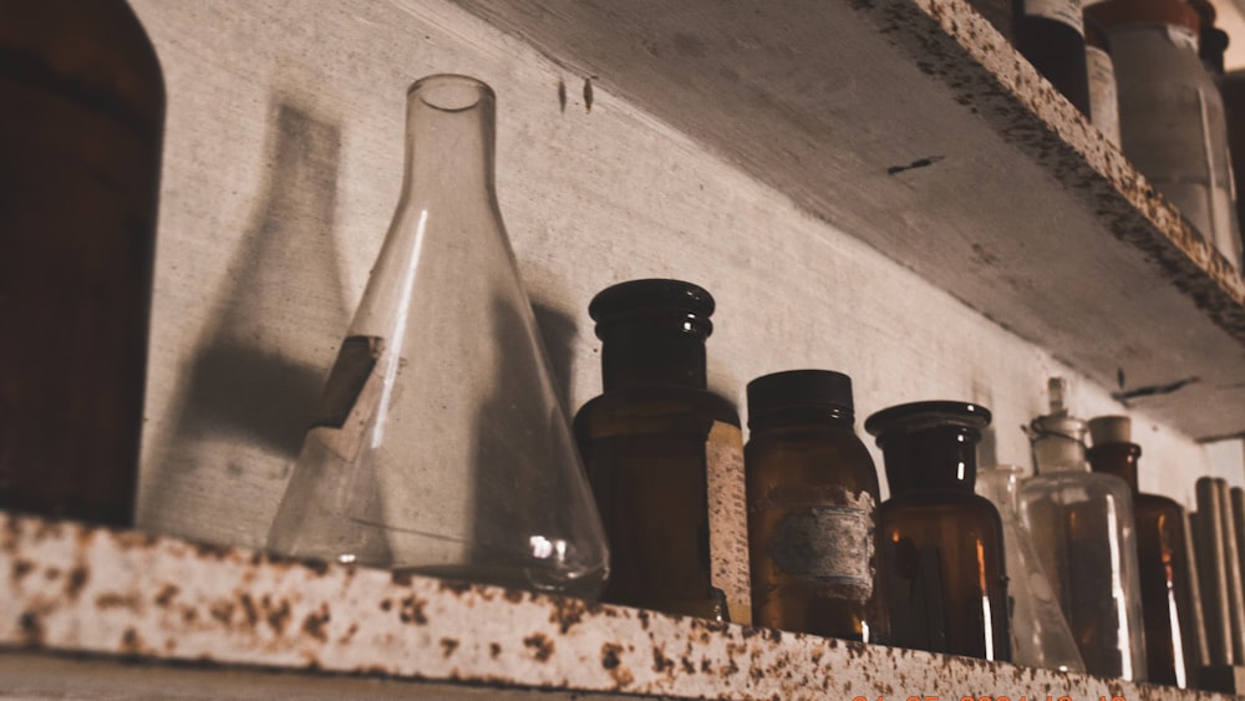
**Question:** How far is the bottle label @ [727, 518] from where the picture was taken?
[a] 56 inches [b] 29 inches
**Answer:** [b] 29 inches

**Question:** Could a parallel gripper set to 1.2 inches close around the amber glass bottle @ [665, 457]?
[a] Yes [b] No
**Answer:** [b] No

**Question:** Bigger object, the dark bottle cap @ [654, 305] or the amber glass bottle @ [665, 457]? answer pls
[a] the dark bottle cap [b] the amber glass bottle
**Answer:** [b] the amber glass bottle

